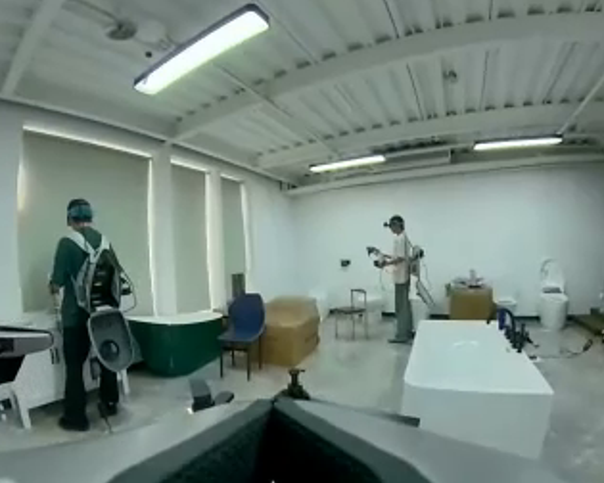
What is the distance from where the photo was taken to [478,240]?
200.55 inches

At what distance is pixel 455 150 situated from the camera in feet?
16.865

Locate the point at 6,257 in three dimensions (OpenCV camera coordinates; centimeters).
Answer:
(-280.8, 12.0, 196.3)

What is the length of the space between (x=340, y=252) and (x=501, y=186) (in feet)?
11.136

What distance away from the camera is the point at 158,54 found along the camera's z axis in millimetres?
2183

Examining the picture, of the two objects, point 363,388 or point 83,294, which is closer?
point 83,294

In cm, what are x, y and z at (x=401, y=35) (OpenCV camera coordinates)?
(90.9, -181.7, 224.6)

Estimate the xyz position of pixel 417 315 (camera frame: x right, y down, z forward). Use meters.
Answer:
(2.000, 1.252, 4.795)

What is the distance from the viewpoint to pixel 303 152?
492.3cm

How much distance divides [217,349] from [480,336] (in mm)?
3098

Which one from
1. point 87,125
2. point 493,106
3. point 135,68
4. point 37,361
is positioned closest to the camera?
point 37,361

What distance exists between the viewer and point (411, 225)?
5583 mm

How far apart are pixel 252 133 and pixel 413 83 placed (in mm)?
2373

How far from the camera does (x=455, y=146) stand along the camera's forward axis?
4.520 metres

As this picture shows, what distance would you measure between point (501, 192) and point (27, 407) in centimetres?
726.7

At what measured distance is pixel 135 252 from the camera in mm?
3508

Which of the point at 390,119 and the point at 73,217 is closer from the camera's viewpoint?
the point at 73,217

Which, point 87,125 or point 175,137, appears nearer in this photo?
point 87,125

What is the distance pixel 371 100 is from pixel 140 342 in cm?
417.5

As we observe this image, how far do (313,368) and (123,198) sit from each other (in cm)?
330.6

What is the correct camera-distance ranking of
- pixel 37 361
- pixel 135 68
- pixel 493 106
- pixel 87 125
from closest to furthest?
1. pixel 37 361
2. pixel 135 68
3. pixel 87 125
4. pixel 493 106

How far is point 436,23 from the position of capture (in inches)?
81.91

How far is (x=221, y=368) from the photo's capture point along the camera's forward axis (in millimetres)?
3168
